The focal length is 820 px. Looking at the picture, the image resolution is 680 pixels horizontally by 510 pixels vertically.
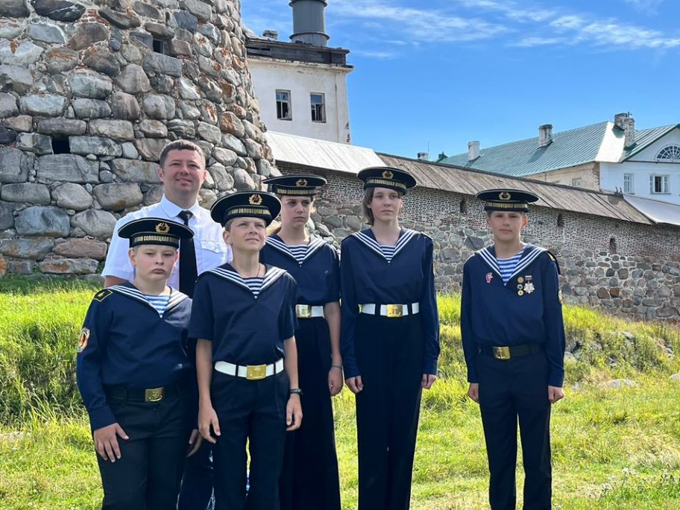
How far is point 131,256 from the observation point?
3633mm

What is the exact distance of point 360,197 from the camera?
1349cm

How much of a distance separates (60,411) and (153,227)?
3472 millimetres

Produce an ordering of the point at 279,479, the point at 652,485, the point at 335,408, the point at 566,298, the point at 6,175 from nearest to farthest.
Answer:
the point at 279,479 → the point at 652,485 → the point at 335,408 → the point at 6,175 → the point at 566,298

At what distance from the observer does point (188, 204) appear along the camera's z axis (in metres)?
4.44

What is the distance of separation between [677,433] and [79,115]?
691 cm

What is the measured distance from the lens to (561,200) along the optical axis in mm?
16130

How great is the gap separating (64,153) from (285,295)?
20.8 ft

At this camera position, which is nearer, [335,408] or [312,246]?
[312,246]

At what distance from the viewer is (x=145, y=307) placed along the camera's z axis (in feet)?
11.6

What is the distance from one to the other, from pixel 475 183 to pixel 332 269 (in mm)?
11913

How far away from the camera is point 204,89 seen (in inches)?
407

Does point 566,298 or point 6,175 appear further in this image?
point 566,298

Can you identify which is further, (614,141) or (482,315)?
(614,141)

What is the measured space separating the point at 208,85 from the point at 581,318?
6.17 metres

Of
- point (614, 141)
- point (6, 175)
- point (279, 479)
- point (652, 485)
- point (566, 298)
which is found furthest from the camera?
point (614, 141)

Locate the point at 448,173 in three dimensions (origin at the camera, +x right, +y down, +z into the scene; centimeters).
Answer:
(207, -156, 1559)

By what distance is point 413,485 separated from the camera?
220 inches

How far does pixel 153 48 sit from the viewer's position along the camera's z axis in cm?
993

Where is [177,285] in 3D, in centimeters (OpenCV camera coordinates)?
(-81, 16, 427)

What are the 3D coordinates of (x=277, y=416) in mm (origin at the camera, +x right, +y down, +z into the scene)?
(-266, 702, 3636)

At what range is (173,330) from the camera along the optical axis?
3.56 m

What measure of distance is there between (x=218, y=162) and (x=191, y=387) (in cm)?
692
